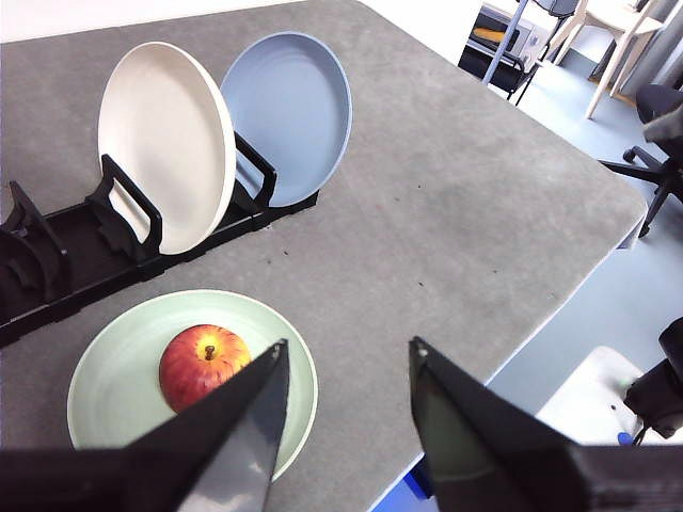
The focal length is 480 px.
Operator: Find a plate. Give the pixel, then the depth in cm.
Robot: 117,384, 41.4 centimeters
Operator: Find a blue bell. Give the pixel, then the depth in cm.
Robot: Blue bell not visible
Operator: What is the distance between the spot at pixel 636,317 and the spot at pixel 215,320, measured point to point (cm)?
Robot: 178.1 centimeters
